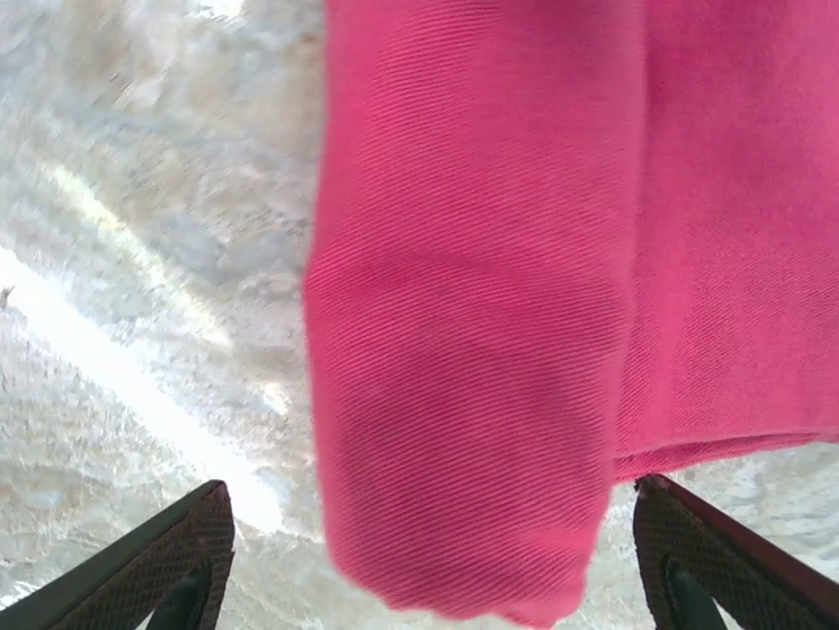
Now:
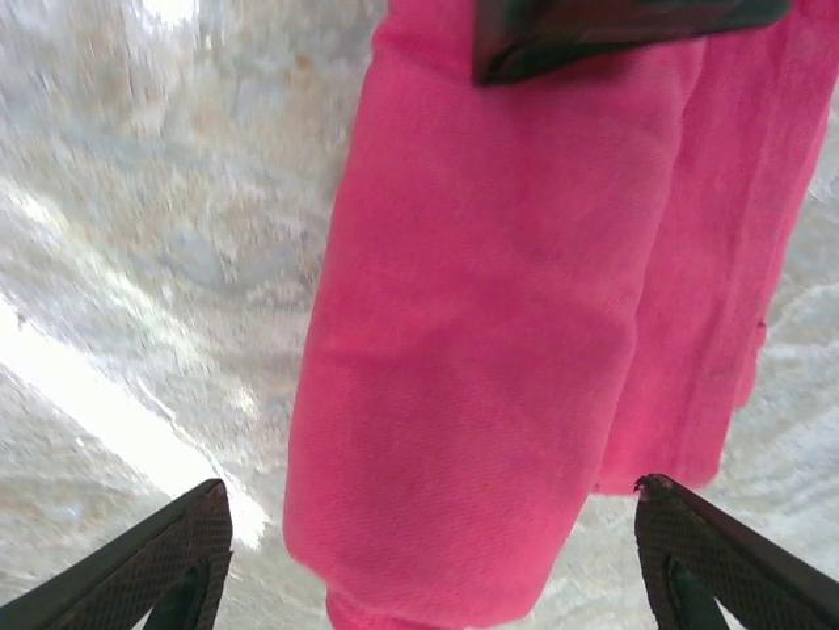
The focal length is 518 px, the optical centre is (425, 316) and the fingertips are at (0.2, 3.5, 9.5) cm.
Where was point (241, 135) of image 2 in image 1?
[240, 114]
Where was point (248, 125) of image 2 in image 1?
[248, 103]
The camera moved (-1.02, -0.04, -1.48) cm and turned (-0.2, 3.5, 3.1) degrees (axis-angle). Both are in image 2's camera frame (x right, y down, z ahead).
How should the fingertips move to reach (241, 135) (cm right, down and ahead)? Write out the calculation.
Match in image 1: (240, 114)
Lens distortion: small
With the camera's turn undone = (240, 114) rotated by (0.2, -3.5, -3.1) degrees = (192, 118)
Parallax in x = 192 - 241 = -49 px
Pixels from centre = 192 - 425 = -233 px
Depth = (focal length × move right - pixels from centre × move ahead) / parallax = (518 × (-1.02) - (-233) × (-1.48)) / (-49) = (-528.36 - 344.84) / (-49) = -873.2 / (-49) = 17.8 cm
Right of the camera = (x - centre x) × depth / focal length = (241 - 425) × 17.8 / 518 = -6.3 cm
Down from the camera = (y - centre y) × depth / focal length = (135 - 316) × 17.8 / 518 = -6.2 cm
From the fingertips = (right, down, depth) - fingertips = (-6.3, -6.2, 17.8) - (0.2, 3.5, 9.5) = (-6.5, -9.7, 8.3) cm
Would closing now pinch that exact spot? no
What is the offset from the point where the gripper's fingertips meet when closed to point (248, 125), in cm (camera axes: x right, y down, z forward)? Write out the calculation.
Match in image 1: (248, 103)
Lens distortion: small
With the camera's turn undone = (248, 103) rotated by (0.2, -3.5, -3.1) degrees = (200, 107)
Parallax in x = 200 - 248 = -48 px
Pixels from centre = 200 - 425 = -225 px
Depth = (focal length × move right - pixels from centre × move ahead) / parallax = (518 × (-1.02) - (-225) × (-1.48)) / (-48) = (-528.36 - 333) / (-48) = -861.36 / (-48) = 17.9 cm
Right of the camera = (x - centre x) × depth / focal length = (248 - 425) × 17.9 / 518 = -6.1 cm
Down from the camera = (y - centre y) × depth / focal length = (125 - 316) × 17.9 / 518 = -6.6 cm
From the fingertips = (right, down, depth) - fingertips = (-6.1, -6.6, 17.9) - (0.2, 3.5, 9.5) = (-6.3, -10.1, 8.4) cm
Would closing now pinch that exact spot? no
